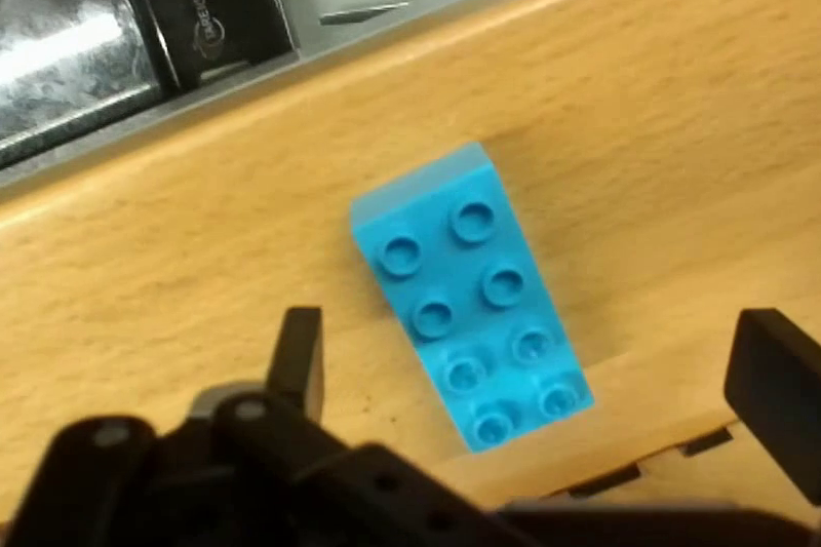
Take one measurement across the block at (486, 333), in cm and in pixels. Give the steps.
Actual size ~ 7.1 cm
Edges: (410, 173), (533, 431)
Apparent size = sqrt((533 - 410)**2 + (431 - 173)**2) = 286 px
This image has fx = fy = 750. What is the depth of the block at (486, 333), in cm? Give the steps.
Distance = focal length * actual size / apparent size = 750 * 7.1 / 286 = 18.6 cm
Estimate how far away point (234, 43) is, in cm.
28.9
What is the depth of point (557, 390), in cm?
18.6
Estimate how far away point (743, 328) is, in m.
0.157
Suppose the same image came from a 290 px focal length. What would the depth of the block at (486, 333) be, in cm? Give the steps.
Distance = focal length * actual size / apparent size = 290 * 7.1 / 286 = 7.2 cm
